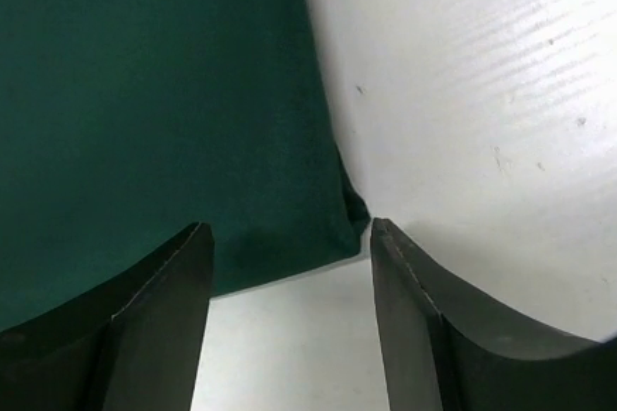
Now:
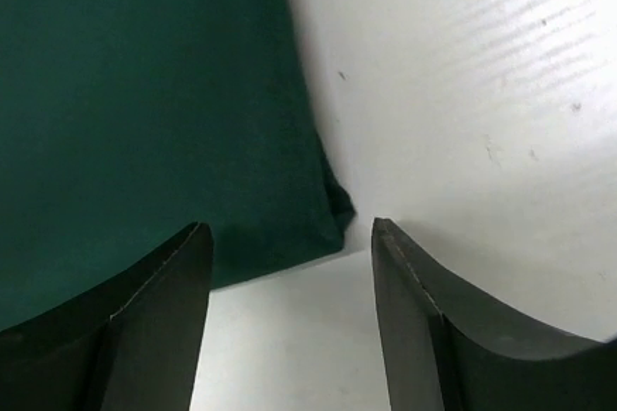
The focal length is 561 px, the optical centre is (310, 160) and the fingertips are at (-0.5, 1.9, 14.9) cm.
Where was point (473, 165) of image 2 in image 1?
[484, 176]
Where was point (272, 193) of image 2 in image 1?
[292, 199]
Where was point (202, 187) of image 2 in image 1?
[226, 193]
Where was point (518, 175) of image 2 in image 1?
[526, 185]
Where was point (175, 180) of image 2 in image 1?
[199, 187]
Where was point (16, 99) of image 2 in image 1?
[45, 109]
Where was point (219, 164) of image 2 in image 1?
[242, 172]
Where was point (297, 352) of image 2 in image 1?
[313, 353]
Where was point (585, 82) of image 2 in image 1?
[589, 98]
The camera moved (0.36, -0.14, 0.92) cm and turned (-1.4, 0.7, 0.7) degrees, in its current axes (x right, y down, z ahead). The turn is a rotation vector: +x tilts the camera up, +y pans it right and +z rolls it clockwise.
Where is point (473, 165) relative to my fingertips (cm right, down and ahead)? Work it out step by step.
In image 1: (484, 176)
Lens distortion: small
Without the rotation = (484, 176) rotated by (1.4, -0.7, -0.7) degrees = (477, 160)
Disparity in y = 160 - 165 = -5 px, too small to triangulate
Estimated depth ≈ 14.4 cm
Right of the camera = (x - centre x) * depth / focal length = (473 - 310) * 14.4 / 561 = 4.2 cm
Down from the camera = (y - centre y) * depth / focal length = (165 - 160) * 14.4 / 561 = 0.1 cm
From the fingertips = (right, down, depth) - fingertips = (4.2, 0.1, 14.4) - (-0.5, 1.9, 14.9) = (4.7, -1.8, -0.5) cm
Is that point where the fingertips would close? maybe
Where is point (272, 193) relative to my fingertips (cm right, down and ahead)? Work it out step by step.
In image 1: (292, 199)
Lens distortion: small
Without the rotation = (292, 199) rotated by (1.4, -0.7, -0.7) degrees = (286, 186)
Disparity in x = 286 - 272 = 14 px
Pixels from centre = 286 - 310 = -24 px
Depth = (focal length * move right - pixels from centre * move ahead) / disparity = (561 * 0.36 - (-24) * 0.92) / 14 = (201.96 - (-22.08)) / 14 = 224.04 / 14 = 16.0 cm
Right of the camera = (x - centre x) * depth / focal length = (272 - 310) * 16.0 / 561 = -1.1 cm
Down from the camera = (y - centre y) * depth / focal length = (193 - 160) * 16.0 / 561 = 0.9 cm
From the fingertips = (right, down, depth) - fingertips = (-1.1, 0.9, 16.0) - (-0.5, 1.9, 14.9) = (-0.6, -1.0, 1.1) cm
Is that point where the fingertips would close? maybe
